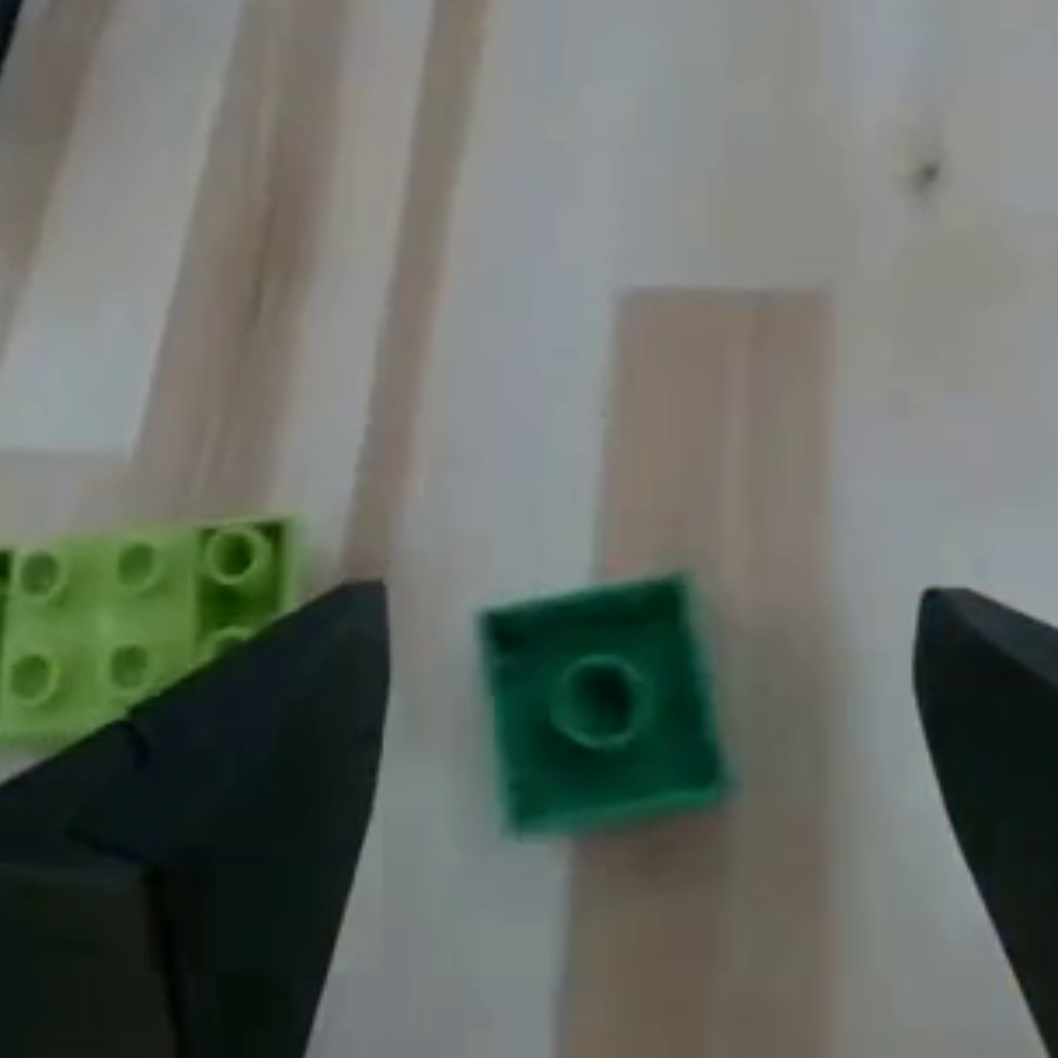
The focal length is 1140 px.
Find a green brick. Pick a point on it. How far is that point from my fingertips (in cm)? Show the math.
Where the fingertips would meet: pixel (660, 636), depth ≈ 10.9 cm
Green brick: pixel (600, 687), depth ≈ 16.5 cm
Ahead = object depth − fingertip depth = 16.5 − 10.9 = 5.6 cm
Right of the fingertips ≈ -0.3 cm
Down from the fingertips ≈ 1.7 cm
Total distance = √(ahead² + right² + down²) = √(5.6² + (-0.3)² + 1.7²) = 5.9 cm
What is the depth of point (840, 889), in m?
0.17
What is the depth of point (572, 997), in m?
0.17
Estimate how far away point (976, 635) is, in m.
0.09
